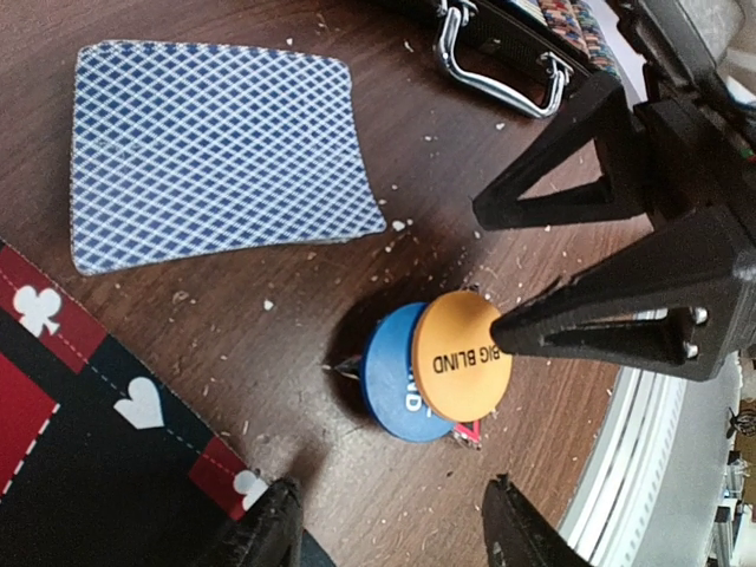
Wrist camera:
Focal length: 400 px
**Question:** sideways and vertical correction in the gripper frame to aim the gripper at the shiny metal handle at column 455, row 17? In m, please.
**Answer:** 0.030 m right / 0.144 m up

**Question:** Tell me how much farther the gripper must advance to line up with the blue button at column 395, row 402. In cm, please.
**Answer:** approx. 3.7 cm

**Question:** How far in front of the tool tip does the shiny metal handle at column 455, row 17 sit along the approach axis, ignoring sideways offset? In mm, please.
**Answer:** approx. 144 mm

